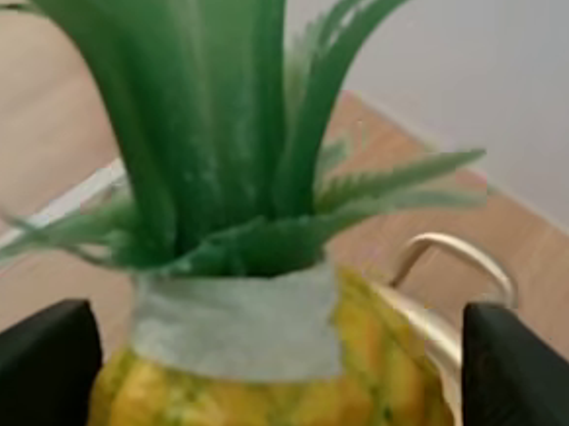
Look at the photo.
Need depth of pixel [403, 71] from the camera. I need it in cm. Round it. Digits only.
=> 42
Range to pixel [264, 370]? I need it in cm. Round it. Digits only.
=> 10
What distance is pixel [45, 288] from the camera at? I need it in cm. Round it. Digits only.
=> 40
Distance from pixel [403, 71] to pixel [485, 237]? I need it in cm. Round it. Digits only.
=> 10
Pixel [419, 262] is less than 94 centimetres from camera, true?
=> yes
I'm wondering how far pixel [419, 262] is from pixel [264, 370]. I need it in cm. Round it. Digits only.
=> 31
How far into the scene is pixel [509, 143], counting from the camera? I need it in cm. Round it. Digits only.
=> 39
